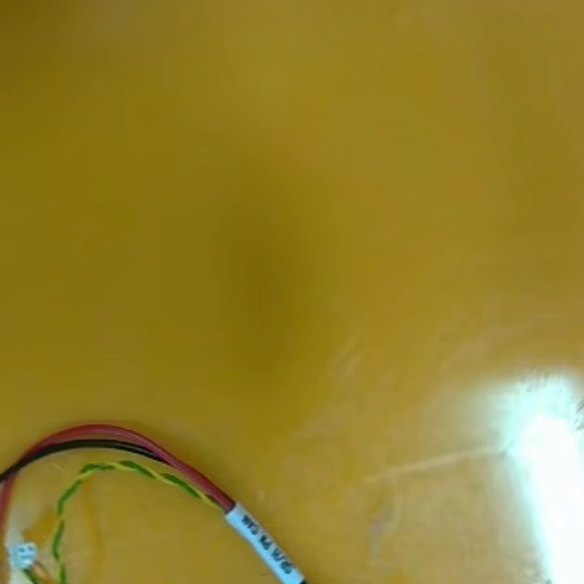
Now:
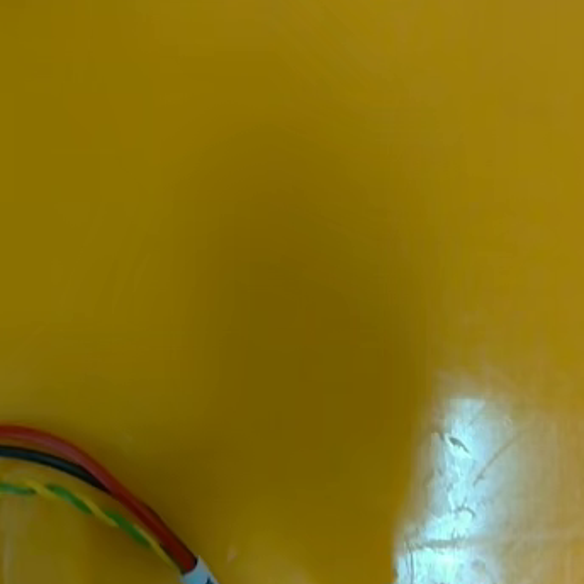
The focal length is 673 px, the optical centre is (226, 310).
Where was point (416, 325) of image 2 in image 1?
[357, 306]
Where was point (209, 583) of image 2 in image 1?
[246, 518]
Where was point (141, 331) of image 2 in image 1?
[167, 343]
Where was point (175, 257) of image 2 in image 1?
[180, 288]
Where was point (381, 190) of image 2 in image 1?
[311, 218]
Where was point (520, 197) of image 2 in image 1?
[410, 204]
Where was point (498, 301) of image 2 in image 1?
[412, 279]
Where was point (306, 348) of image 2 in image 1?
[282, 336]
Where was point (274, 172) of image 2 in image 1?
[235, 219]
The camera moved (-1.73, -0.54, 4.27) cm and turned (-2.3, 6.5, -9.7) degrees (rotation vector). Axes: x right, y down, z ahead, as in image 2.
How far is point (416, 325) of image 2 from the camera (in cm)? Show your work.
Same point in image 1: (357, 306)
Lens distortion: small
Corrected for the turn = (357, 306) rotated by (2.3, -6.5, 9.7) degrees = (281, 295)
Shift in x = 281 - 416 = -135 px
Pixels from centre = 281 - 226 = 55 px
Depth = (focal length * move right - pixels from centre * move ahead) / shift = (673 * (-1.73) - 55 * 4.27) / (-135) = (-1164.29 - 234.85) / (-135) = -1399.14 / (-135) = 10.4 cm
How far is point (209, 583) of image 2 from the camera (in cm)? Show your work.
Same point in image 1: (246, 518)
Lens distortion: small
Corrected for the turn = (246, 518) rotated by (2.3, -6.5, 9.7) degrees = (137, 484)
Shift in y = 484 - 583 = -99 px
Pixels from centre = 484 - 310 = 174 px
Depth = (focal length * move down - pixels from centre * move ahead) / shift = (673 * (-0.54) - 174 * 4.27) / (-99) = (-363.42 - 742.98) / (-99) = -1106.4 / (-99) = 11.2 cm
